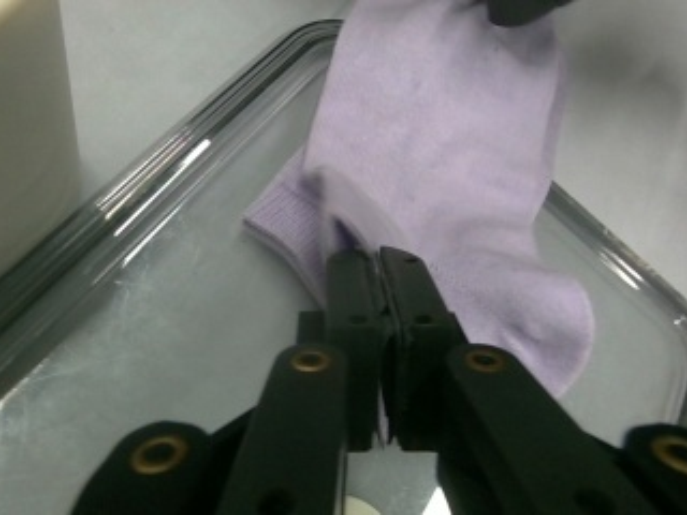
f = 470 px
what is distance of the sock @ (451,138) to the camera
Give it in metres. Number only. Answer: 0.162
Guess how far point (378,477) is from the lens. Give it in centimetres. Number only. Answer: 12.7
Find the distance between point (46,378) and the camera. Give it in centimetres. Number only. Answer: 10.5
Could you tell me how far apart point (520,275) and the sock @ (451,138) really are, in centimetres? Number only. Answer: 5.6
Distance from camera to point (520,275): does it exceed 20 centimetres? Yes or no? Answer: no
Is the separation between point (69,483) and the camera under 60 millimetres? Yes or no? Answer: no
